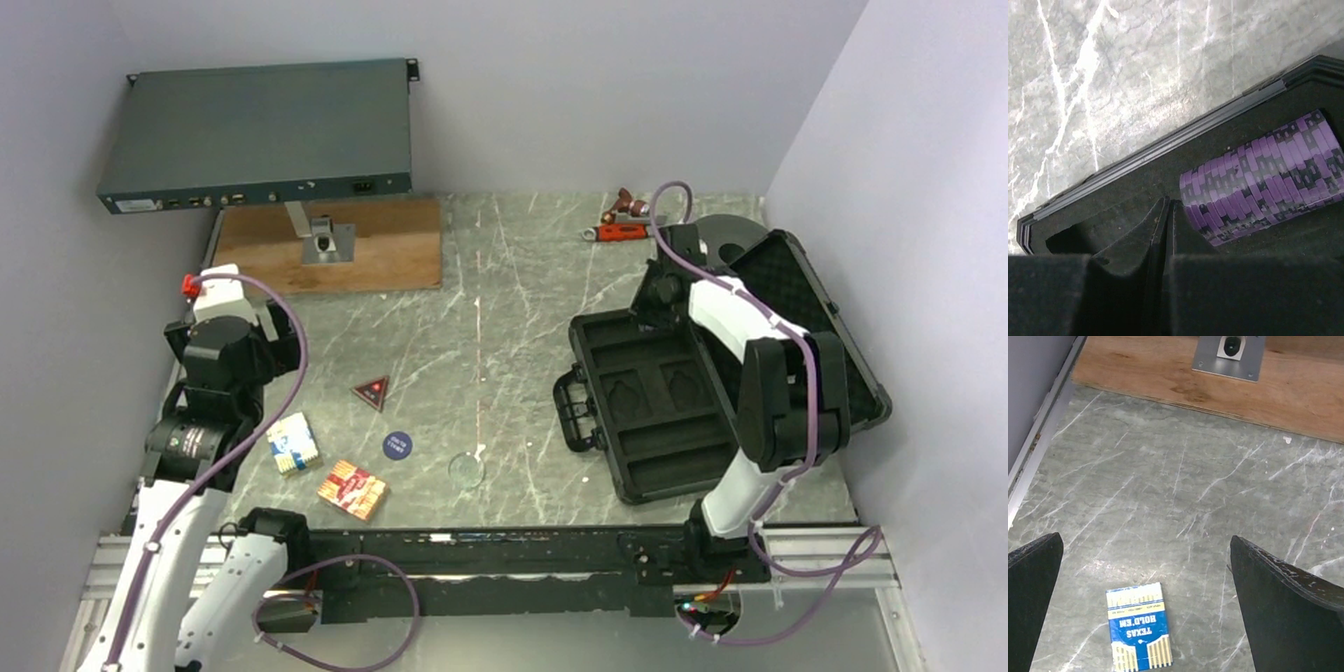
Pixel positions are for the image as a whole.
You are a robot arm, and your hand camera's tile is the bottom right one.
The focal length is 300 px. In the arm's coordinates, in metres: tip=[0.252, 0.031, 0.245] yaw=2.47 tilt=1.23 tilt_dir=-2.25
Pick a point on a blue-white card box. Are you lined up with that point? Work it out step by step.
Blue-white card box: pixel (1139, 627)
Where the gripper would land if lowered vertically: (1149, 582)
Error right in the picture ≈ -0.011 m
Error up in the picture ≈ -0.051 m
Picture right, in the arm's axes = (cos(yaw), sin(yaw)) = (cos(2.47), sin(2.47)) = (-0.783, 0.622)
Picture up, in the arm's axes = (-sin(yaw), cos(yaw)) = (-0.622, -0.783)
Move = error right × picture right + error up × picture up = -0.011 × (-0.783, 0.622) + (-0.051) × (-0.622, -0.783) = (0.040, 0.033) m
New position = tip + move = (0.252, 0.031) + (0.040, 0.033) = (0.292, 0.064) m
Distance to move = √(0.040² + 0.033²) = 0.052 m
Lined up (within 0.02 m)? 0.052 ≥ 0.02, so no
